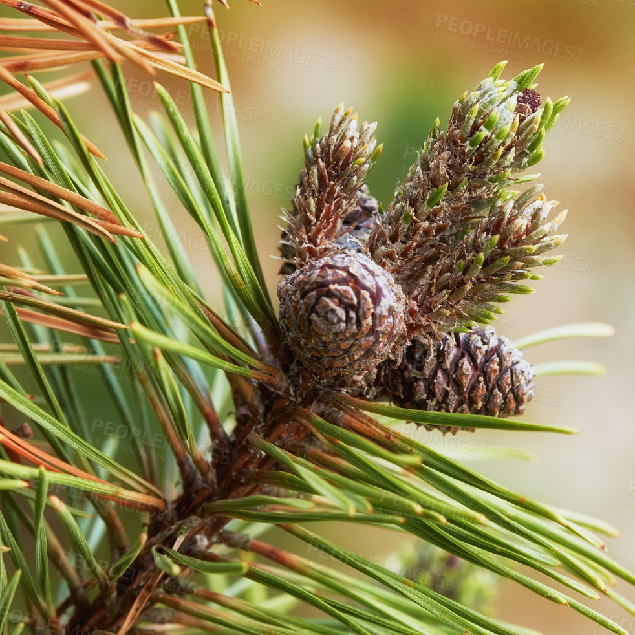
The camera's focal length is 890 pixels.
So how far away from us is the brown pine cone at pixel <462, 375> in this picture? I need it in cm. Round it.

approximately 14 centimeters

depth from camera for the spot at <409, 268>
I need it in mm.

approximately 137 millimeters

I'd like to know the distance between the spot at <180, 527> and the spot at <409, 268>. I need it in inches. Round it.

approximately 2 inches

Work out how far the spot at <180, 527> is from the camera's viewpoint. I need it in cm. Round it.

approximately 14 centimeters

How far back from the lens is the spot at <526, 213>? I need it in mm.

approximately 131 millimeters

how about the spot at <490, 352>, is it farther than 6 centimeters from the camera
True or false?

true

